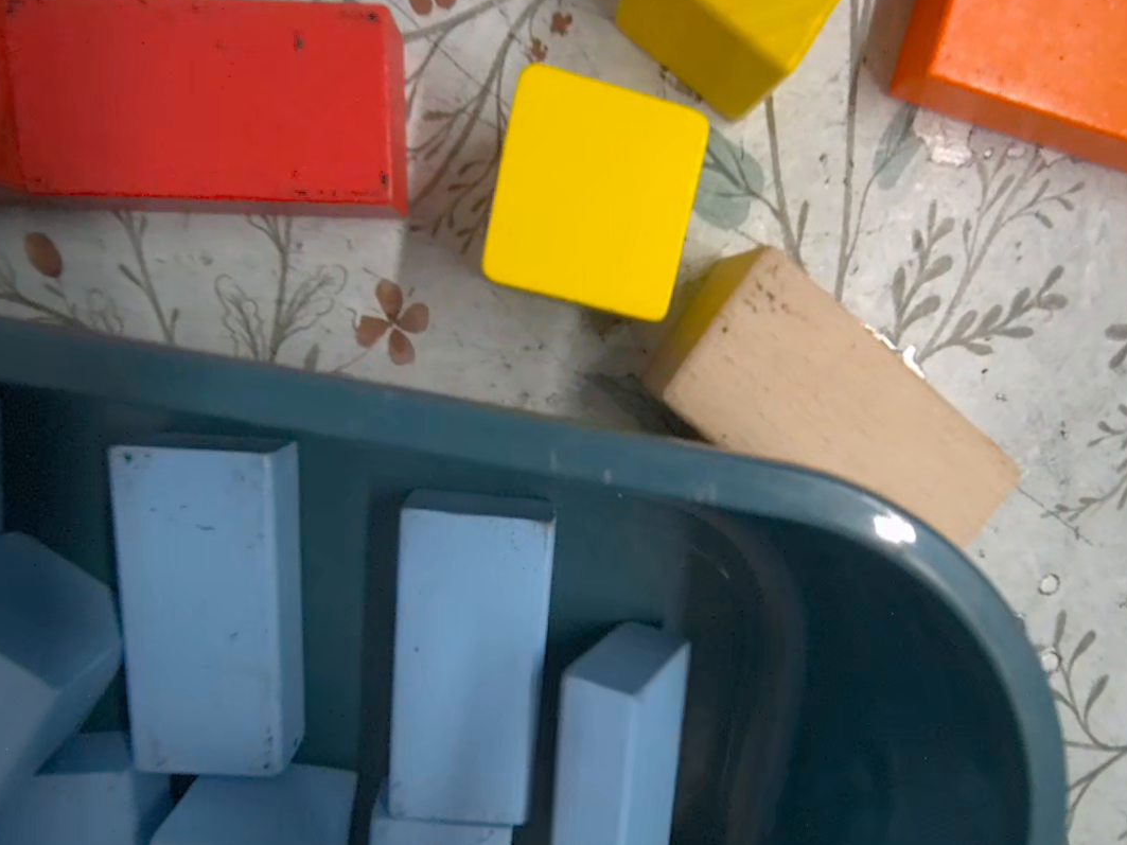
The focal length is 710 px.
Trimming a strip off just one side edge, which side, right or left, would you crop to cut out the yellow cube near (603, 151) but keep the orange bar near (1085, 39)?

Left.

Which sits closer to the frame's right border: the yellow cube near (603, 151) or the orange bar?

The orange bar.

